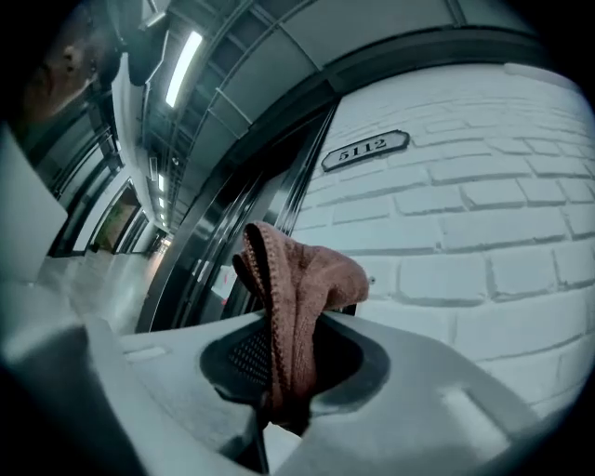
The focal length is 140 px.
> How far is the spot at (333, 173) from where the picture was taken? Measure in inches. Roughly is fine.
Approximately 15 inches
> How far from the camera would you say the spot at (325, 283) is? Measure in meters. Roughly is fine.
Approximately 0.09 meters
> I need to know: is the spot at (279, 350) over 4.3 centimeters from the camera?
Yes
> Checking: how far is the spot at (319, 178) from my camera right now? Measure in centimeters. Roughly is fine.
Approximately 41 centimeters
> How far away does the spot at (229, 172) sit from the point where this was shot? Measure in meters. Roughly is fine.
Approximately 2.39 meters
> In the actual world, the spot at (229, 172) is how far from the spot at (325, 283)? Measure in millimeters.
Approximately 2955 millimeters
